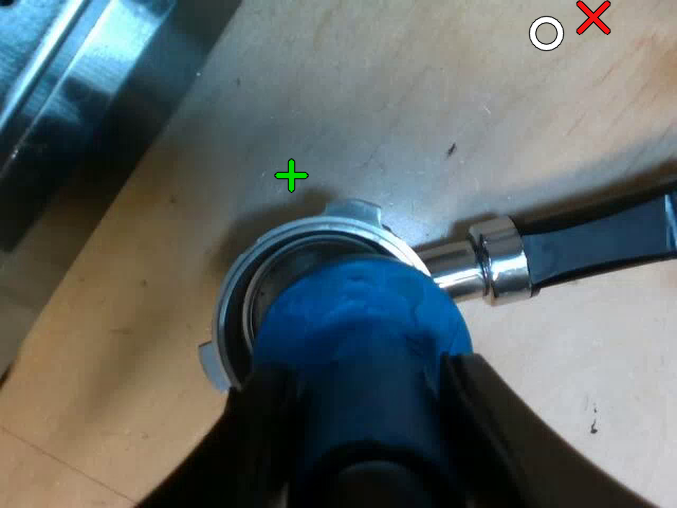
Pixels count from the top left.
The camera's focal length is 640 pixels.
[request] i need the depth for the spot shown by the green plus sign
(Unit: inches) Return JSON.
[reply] {"value_in": 7.9}
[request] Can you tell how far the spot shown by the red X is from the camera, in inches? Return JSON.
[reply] {"value_in": 8.1}
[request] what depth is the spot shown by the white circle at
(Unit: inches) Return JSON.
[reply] {"value_in": 8.0}
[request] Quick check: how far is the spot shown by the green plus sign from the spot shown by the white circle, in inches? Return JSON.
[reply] {"value_in": 3.6}
